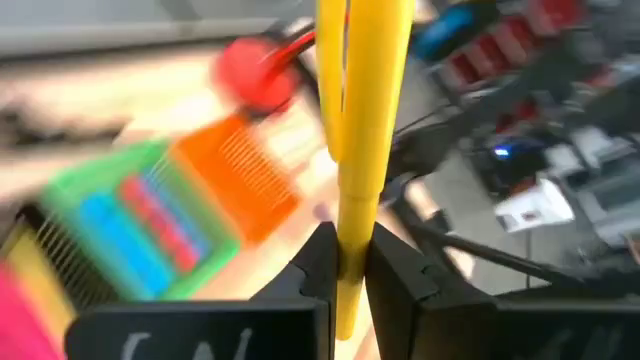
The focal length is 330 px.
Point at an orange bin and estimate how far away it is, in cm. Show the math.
Pixel: (218, 155)
Endpoints: (201, 129), (283, 220)
Apparent span = √((283 − 201)² + (220 − 129)²) = 122 px
Actual span ≈ 15.4 cm
Depth = focal length × actual span ÷ apparent span = 330 × 15.4 ÷ 122 = 41.7 cm
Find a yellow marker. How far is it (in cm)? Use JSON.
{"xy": [381, 18], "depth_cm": 5.2}
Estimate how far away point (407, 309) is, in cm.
6.3
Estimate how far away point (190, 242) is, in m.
0.36
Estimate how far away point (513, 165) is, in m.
3.52
